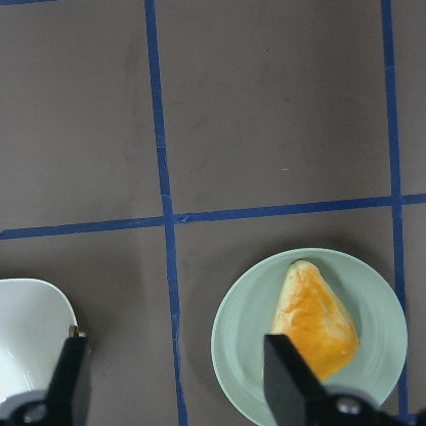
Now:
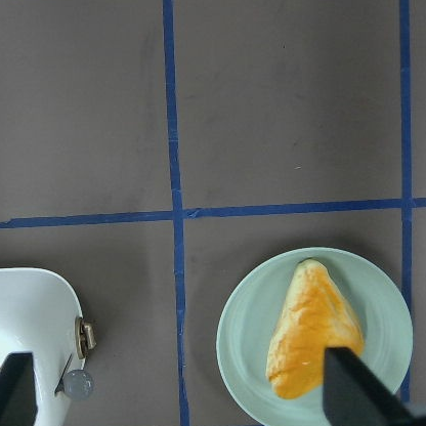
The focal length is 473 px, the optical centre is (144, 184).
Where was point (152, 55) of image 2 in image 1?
[136, 63]
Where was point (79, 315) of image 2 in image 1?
[73, 324]
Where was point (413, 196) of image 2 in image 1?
[402, 193]
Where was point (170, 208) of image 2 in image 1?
[161, 214]
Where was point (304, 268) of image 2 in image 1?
[296, 269]
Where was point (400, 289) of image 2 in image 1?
[393, 287]
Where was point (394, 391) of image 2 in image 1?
[389, 390]
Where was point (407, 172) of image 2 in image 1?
[395, 170]
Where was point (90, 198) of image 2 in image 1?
[81, 207]
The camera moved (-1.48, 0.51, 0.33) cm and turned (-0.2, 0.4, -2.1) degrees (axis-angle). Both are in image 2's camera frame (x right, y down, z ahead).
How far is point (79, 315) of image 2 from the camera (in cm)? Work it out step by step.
Same point in image 1: (73, 324)
Lens distortion: small
Without the rotation = (73, 324) rotated by (0.2, -0.4, 2.1) degrees = (65, 320)
Parallax in x = 65 - 79 = -14 px
Pixels from centre = 65 - 144 = -79 px
Depth = (focal length * move right - pixels from centre * move ahead) / parallax = (473 * (-1.48) - (-79) * 0.33) / (-14) = (-700.04 - (-26.07)) / (-14) = -673.97 / (-14) = 48.1 cm
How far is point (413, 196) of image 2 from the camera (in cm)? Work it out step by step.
Same point in image 1: (402, 193)
Lens distortion: small
Without the rotation = (402, 193) rotated by (0.2, -0.4, 2.1) degrees = (397, 201)
Parallax in x = 397 - 413 = -16 px
Pixels from centre = 397 - 144 = 253 px
Depth = (focal length * move right - pixels from centre * move ahead) / parallax = (473 * (-1.48) - 253 * 0.33) / (-16) = (-700.04 - 83.49) / (-16) = -783.53 / (-16) = 49.0 cm
